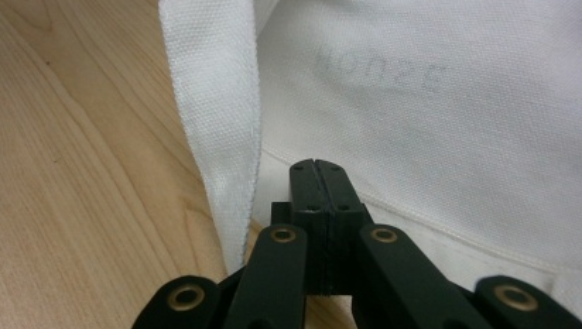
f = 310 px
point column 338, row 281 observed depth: 7.9 centimeters
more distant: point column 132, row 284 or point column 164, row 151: Point column 164, row 151
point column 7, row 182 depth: 11.9 centimeters
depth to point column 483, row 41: 10.9 centimeters
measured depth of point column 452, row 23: 11.4 centimeters
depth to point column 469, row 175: 11.7 centimeters
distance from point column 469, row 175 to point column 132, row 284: 12.8 centimeters
